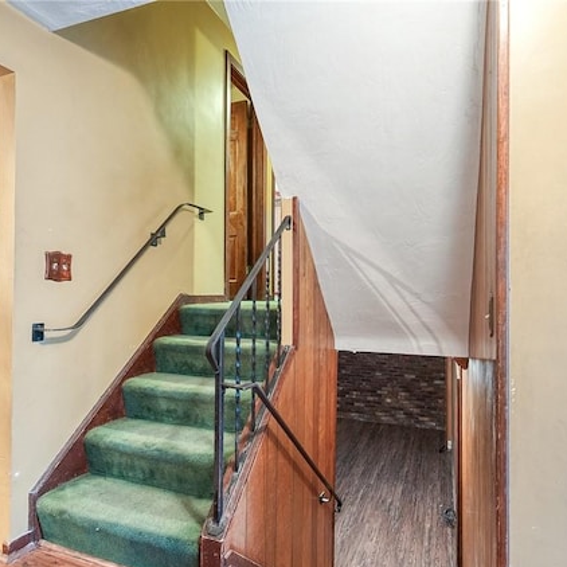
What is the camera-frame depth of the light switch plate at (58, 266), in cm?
186.0
